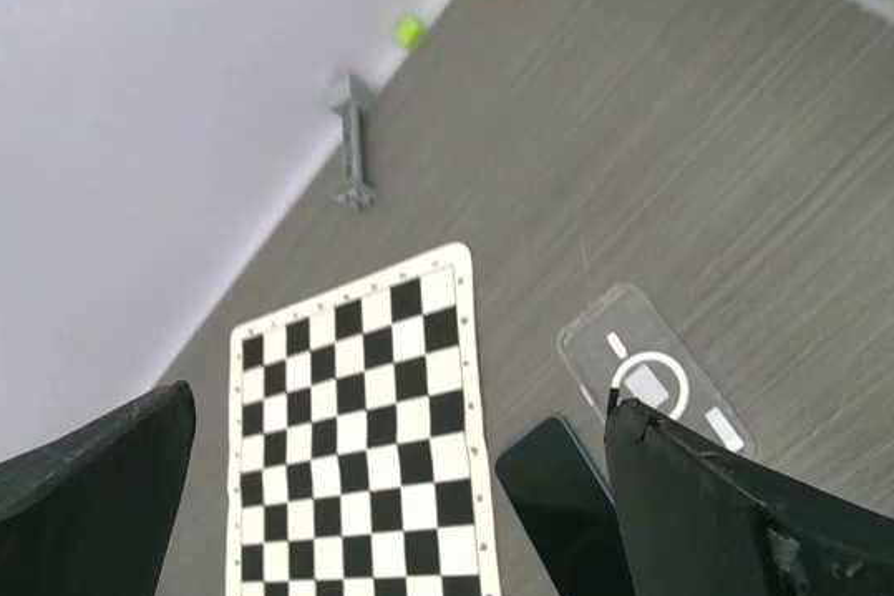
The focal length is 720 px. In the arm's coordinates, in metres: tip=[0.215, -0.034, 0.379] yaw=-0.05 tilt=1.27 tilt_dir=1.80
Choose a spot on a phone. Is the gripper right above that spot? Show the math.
Phone: pixel (548, 475)
Spot straight below the gripper: (818, 495)
Error right in the picture ~ -0.177 m
Error up in the picture ~ 0.020 m
Picture right, in the arm's axes = (cos(yaw), sin(yaw)) = (cos(-0.05), sin(-0.05)) = (0.999, -0.050)
Picture up, in the arm's axes = (-sin(yaw), cos(yaw)) = (0.050, 0.999)
Move = error right * picture right + error up * picture up = -0.177 * (0.999, -0.050) + 0.020 * (0.050, 0.999) = (-0.176, 0.029) m
Goal = tip + move = (0.215, -0.034) + (-0.176, 0.029) = (0.039, -0.005) m
Length of the move = sqrt((-0.176)**2 + 0.029**2) = 0.178 m
Lined up (within 0.02 m)? 0.178 >= 0.02, so no
